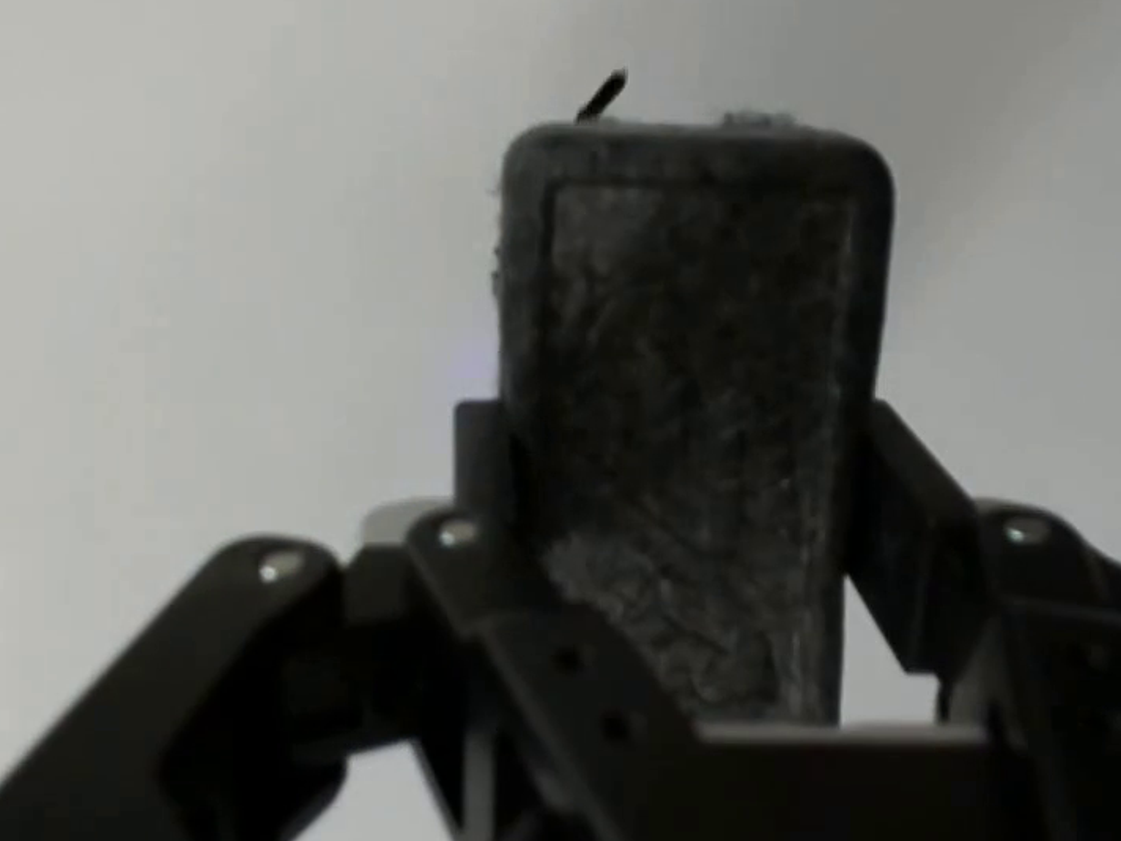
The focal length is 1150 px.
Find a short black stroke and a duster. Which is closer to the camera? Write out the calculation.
Short black stroke: pixel (603, 95), depth ≈ 32.0 cm
Duster: pixel (699, 293), depth ≈ 14.9 cm
Compare the depths: 14.9 < 32.0
Closer: duster
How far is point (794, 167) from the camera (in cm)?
14.6
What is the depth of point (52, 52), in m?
0.306
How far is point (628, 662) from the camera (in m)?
0.096
